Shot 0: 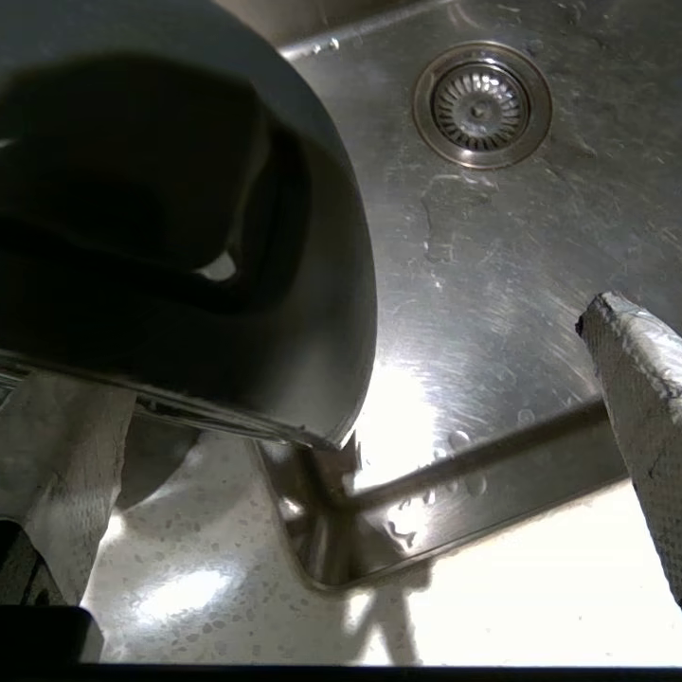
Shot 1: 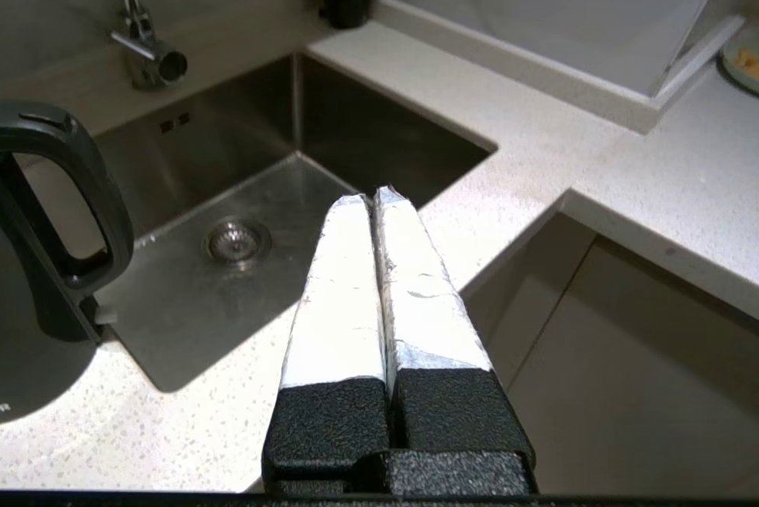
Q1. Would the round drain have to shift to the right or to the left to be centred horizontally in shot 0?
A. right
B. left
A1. B

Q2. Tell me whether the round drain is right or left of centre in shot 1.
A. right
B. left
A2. B

